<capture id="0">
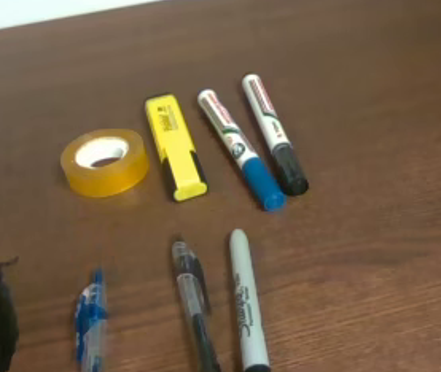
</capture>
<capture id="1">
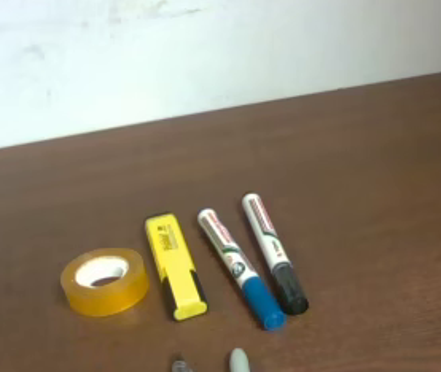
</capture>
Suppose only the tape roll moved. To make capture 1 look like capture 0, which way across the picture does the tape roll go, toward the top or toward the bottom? toward the top
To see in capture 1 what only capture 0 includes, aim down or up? down
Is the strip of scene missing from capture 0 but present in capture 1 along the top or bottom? top
